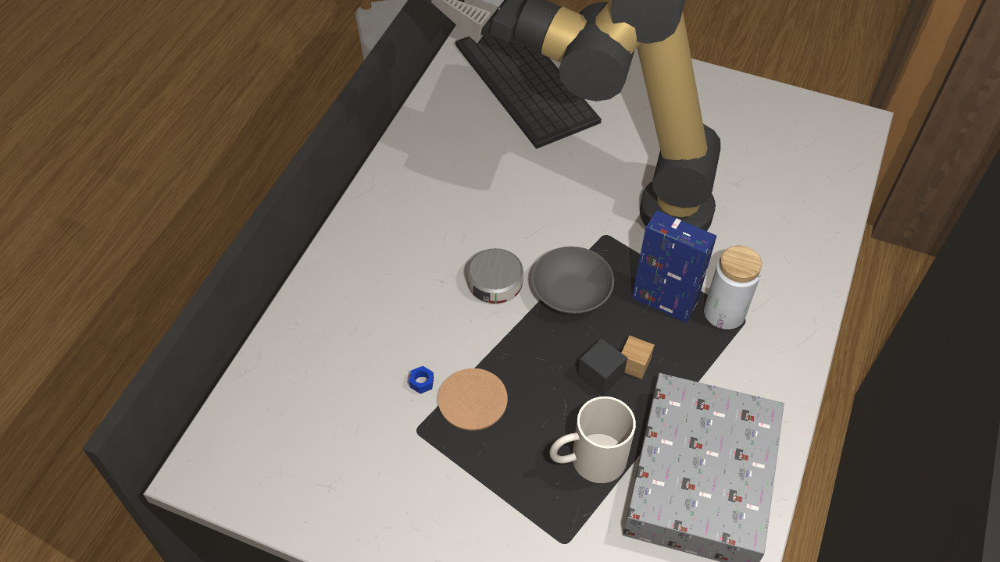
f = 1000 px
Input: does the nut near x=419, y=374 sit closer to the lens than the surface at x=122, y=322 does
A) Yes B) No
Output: A
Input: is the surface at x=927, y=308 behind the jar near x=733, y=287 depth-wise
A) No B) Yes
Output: B
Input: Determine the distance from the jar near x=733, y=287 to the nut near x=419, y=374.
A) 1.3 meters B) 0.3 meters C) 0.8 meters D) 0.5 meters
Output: D
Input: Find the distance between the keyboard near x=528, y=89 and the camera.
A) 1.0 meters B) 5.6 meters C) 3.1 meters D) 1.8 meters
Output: D
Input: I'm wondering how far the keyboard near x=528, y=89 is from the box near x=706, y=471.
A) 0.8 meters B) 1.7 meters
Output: A
